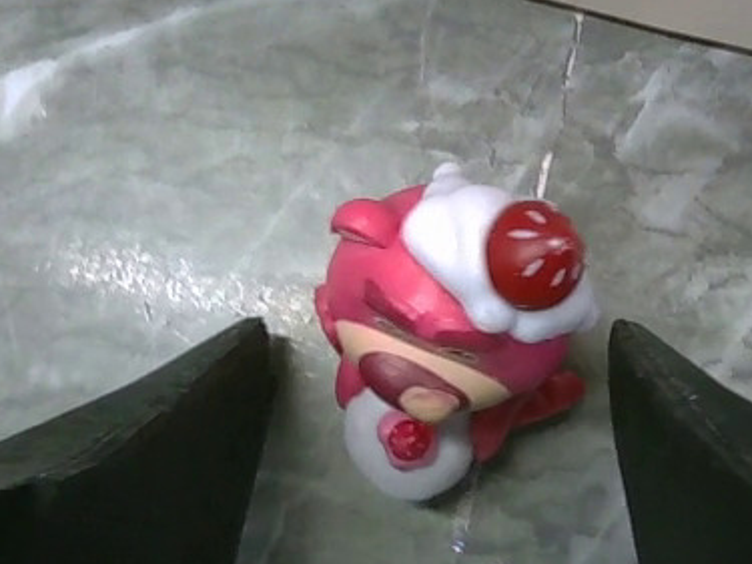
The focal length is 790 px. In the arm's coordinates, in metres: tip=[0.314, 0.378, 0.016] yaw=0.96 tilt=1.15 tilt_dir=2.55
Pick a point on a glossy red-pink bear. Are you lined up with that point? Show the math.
Glossy red-pink bear: pixel (456, 298)
Going straight down, the gripper lands at: (435, 342)
Offset right in the image ≈ 0.006 m
Offset up in the image ≈ -0.002 m
Image right, in the arm's axes = (cos(yaw), sin(yaw)) = (cos(0.96), sin(0.96)) = (0.574, 0.819)
Image up, in the arm's axes = (-sin(yaw), cos(yaw)) = (-0.819, 0.574)
Move = offset right * image right + offset up * image up = 0.006 * (0.574, 0.819) + (-0.002) * (-0.819, 0.574) = (0.005, 0.004) m
Goal = tip + move = (0.314, 0.378) + (0.005, 0.004) = (0.319, 0.382) m
Length of the move = sqrt(0.005^2 + 0.004^2) = 0.006 m
Lined up (within 0.02 m)? 0.006 < 0.02, so yes
